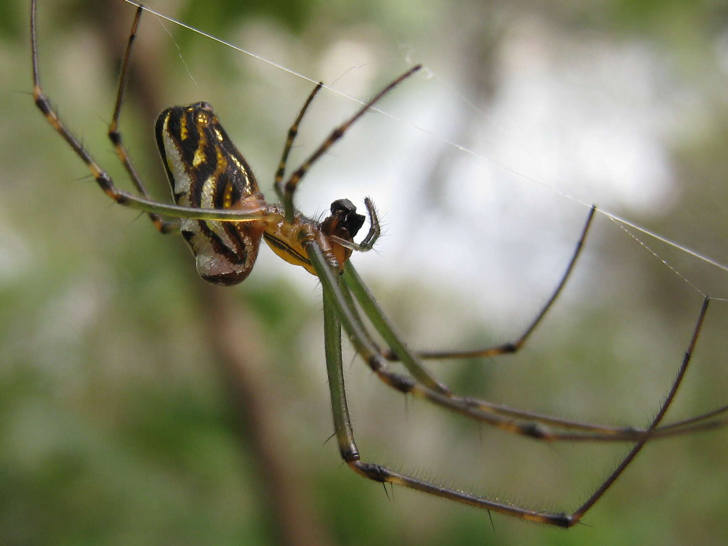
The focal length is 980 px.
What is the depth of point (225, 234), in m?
0.046
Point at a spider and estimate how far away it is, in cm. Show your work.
Pixel: (350, 308)
Edge pixels: (29, 55), (637, 451)
Size in pixels = sqrt((637 - 29)^2 + (451 - 55)^2) = 726 px
Real size: about 3.4 cm
Distance from the camera = focal length * real size / size in pixels = 980 * 3.4 / 726 = 4.6 cm
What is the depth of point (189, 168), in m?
0.044
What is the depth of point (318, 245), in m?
0.046
